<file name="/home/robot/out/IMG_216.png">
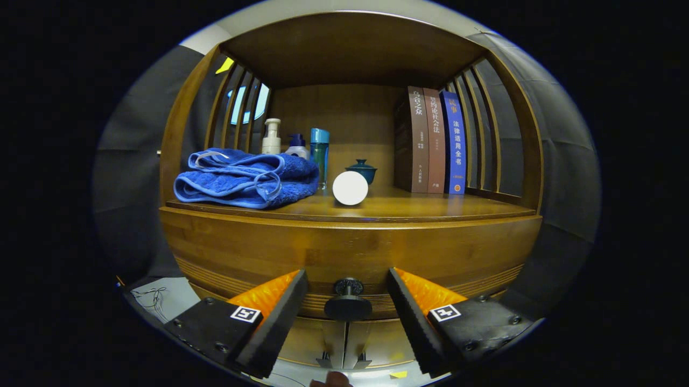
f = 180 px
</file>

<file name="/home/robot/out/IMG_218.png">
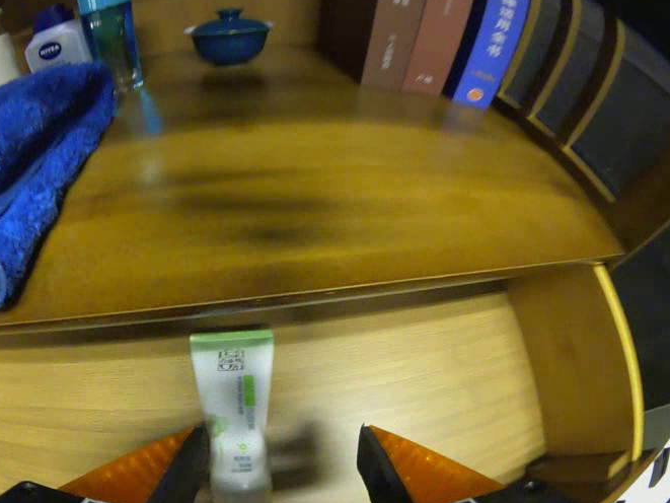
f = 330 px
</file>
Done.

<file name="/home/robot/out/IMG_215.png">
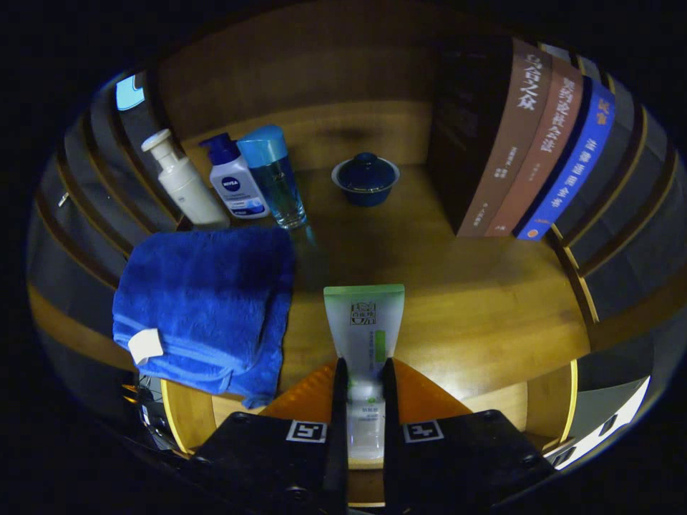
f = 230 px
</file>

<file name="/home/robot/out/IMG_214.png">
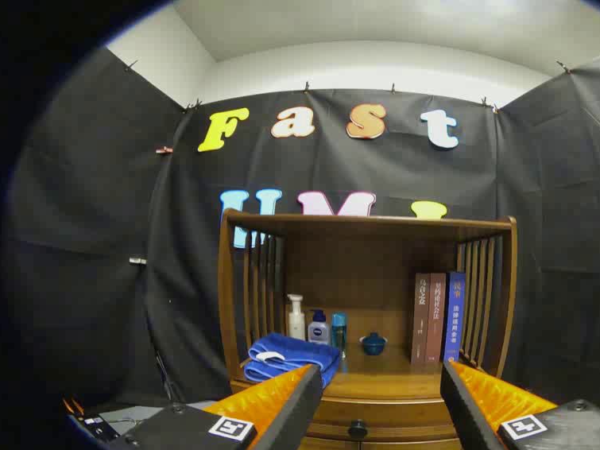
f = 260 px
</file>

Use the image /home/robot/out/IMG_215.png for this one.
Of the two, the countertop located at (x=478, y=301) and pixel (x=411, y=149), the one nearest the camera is the countertop located at (x=478, y=301).
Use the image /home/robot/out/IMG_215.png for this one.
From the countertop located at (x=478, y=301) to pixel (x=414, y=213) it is 14cm.
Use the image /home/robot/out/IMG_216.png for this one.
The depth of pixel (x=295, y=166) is 21cm.
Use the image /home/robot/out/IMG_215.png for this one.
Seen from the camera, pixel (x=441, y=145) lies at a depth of 24cm.
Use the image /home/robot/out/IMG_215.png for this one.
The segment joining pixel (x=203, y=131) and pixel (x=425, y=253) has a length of 36cm.
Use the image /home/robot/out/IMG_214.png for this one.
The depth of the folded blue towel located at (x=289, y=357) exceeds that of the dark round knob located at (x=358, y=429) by 15cm.
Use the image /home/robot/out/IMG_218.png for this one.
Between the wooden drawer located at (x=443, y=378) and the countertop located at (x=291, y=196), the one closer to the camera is the countertop.
